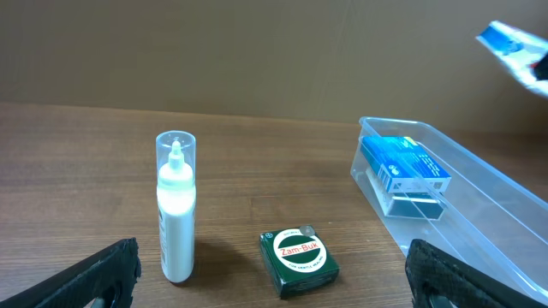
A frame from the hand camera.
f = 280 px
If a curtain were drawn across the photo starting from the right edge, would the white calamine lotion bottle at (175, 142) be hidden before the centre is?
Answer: no
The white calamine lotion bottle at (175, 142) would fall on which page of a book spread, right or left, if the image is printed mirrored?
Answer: right
